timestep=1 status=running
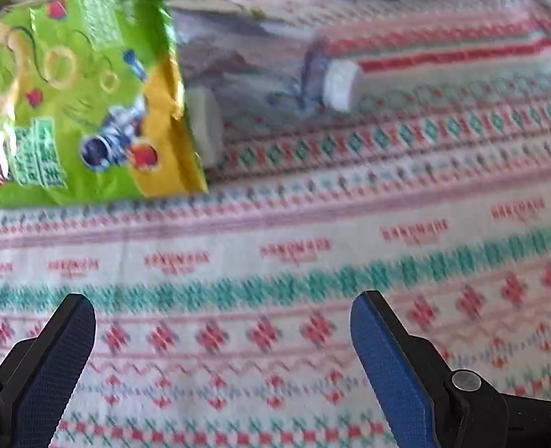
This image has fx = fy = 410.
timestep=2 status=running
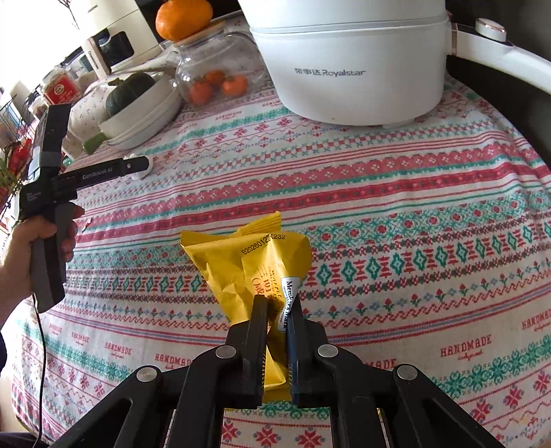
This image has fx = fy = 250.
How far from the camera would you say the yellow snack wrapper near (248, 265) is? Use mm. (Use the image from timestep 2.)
99 millimetres

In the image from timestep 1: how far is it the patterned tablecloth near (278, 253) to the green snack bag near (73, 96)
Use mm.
158 millimetres

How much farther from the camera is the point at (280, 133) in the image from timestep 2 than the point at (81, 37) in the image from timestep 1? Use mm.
68 millimetres

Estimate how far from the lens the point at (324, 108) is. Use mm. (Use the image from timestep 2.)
231 millimetres

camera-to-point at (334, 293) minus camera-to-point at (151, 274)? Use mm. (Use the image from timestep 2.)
-55 millimetres

